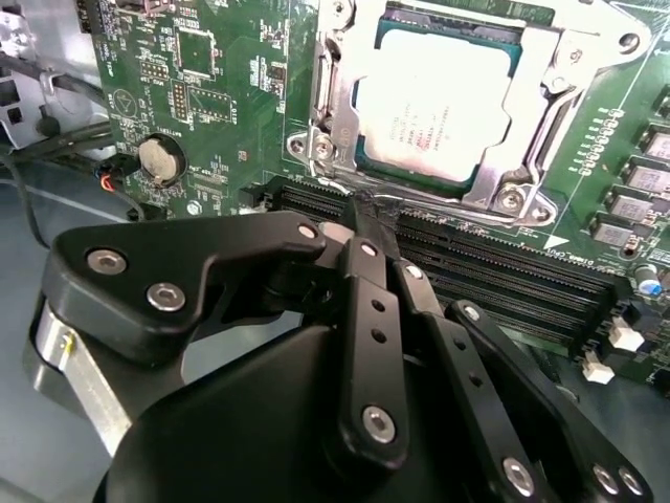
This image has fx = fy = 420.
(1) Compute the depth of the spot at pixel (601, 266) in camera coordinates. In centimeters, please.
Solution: 15.0 cm.
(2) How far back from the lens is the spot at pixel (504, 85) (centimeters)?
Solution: 12.2 cm, roughly.
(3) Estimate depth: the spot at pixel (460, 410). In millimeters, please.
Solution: 75 mm, roughly.
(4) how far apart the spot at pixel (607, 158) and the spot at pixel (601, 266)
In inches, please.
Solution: Roughly 1.6 in.
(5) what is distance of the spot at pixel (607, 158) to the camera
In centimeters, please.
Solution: That's 12.9 cm.
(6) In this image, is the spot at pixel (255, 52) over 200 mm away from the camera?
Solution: No.
